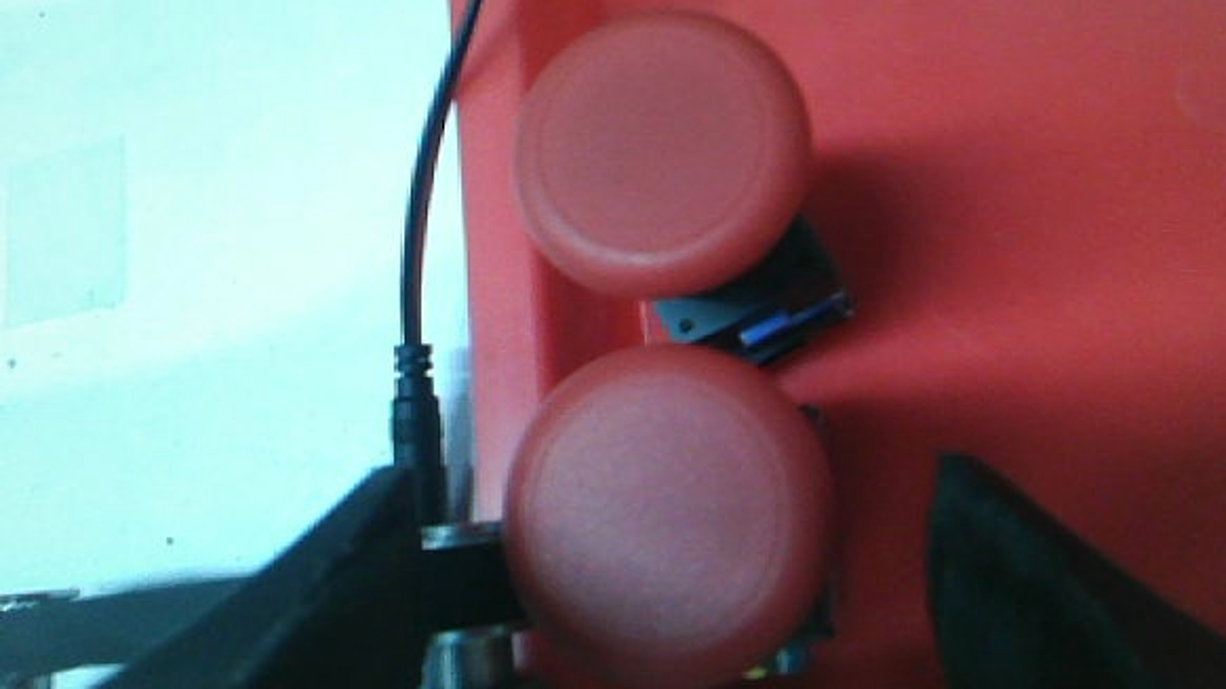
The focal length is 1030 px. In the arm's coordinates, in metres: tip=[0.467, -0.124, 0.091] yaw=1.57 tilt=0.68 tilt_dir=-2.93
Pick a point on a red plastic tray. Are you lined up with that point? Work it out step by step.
Red plastic tray: pixel (1050, 5)
Where the gripper would land, going straight down: (693, 544)
Error right in the picture ≈ 0.061 m
Error up in the picture ≈ 0.102 m
Picture right, in the arm's axes = (cos(yaw), sin(yaw)) = (cos(1.57), sin(1.57)) = (0.001, 1.000)
Picture up, in the arm's axes = (-sin(yaw), cos(yaw)) = (-1.000, 0.001)
Move = error right · picture right + error up · picture up = 0.061 · (0.001, 1.000) + 0.102 · (-1.000, 0.001) = (-0.102, 0.061) m
Target = tip + move = (0.467, -0.124) + (-0.102, 0.061) = (0.365, -0.063) m
Length of the move = √((-0.102)² + 0.061²) = 0.119 m
Lined up (within 0.02 m)? 0.119 ≥ 0.02, so no
